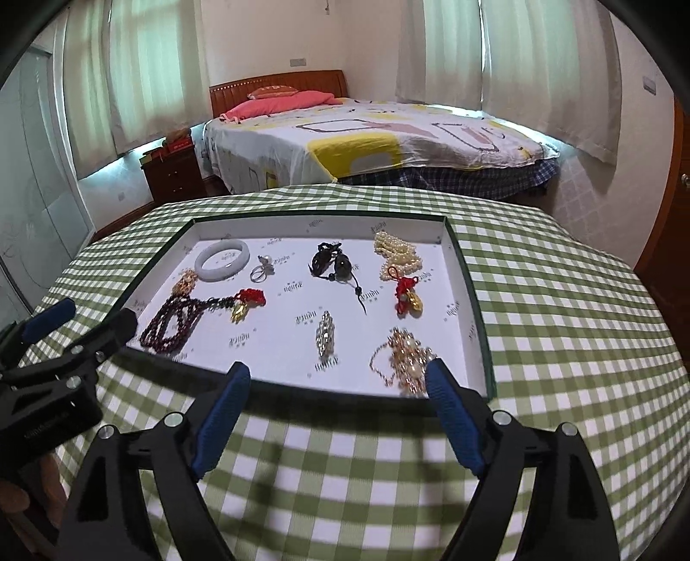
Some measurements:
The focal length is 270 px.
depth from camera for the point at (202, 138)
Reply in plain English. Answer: As far as I can tell, the point at (202, 138) is 178.1 cm from the camera.
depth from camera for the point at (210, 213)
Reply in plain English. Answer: As far as I can tell, the point at (210, 213) is 40.6 cm from the camera.
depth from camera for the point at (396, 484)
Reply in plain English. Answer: As far as I can tell, the point at (396, 484) is 12.4 cm from the camera.
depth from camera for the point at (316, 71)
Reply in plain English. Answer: As far as I can tell, the point at (316, 71) is 193.4 cm from the camera.
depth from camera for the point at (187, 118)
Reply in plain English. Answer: As far as I can tell, the point at (187, 118) is 159.6 cm from the camera.
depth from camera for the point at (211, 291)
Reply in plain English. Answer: As far as I can tell, the point at (211, 291) is 25.7 cm from the camera.
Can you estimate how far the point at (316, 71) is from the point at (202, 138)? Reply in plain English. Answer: The vector from the point at (202, 138) to the point at (316, 71) has a length of 131.8 cm.
